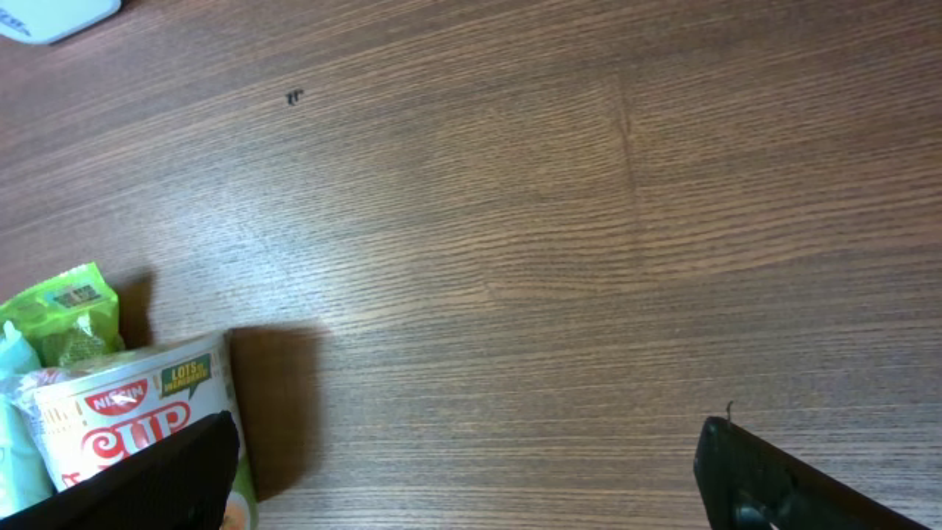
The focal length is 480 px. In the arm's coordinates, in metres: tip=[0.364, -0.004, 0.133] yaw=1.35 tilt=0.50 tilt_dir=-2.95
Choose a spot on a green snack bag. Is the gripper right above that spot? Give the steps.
Green snack bag: at (64, 311)
Going straight down, the gripper lands at: (531, 342)
Gap right in the image ≈ -0.276 m
Gap up in the image ≈ 0.012 m
Image right, in the arm's axes = (cos(yaw), sin(yaw)) = (cos(1.35), sin(1.35)) = (0.219, 0.976)
Image up, in the arm's axes = (-sin(yaw), cos(yaw)) = (-0.976, 0.219)
Move = gap right × image right + gap up × image up = -0.276 × (0.219, 0.976) + 0.012 × (-0.976, 0.219) = (-0.072, -0.267) m
Goal = tip + move = (0.364, -0.004) + (-0.072, -0.267) = (0.292, -0.271) m
Length of the move = √((-0.072)² + (-0.267)²) = 0.277 m
Lined up (within 0.02 m)? 0.277 ≥ 0.02, so no
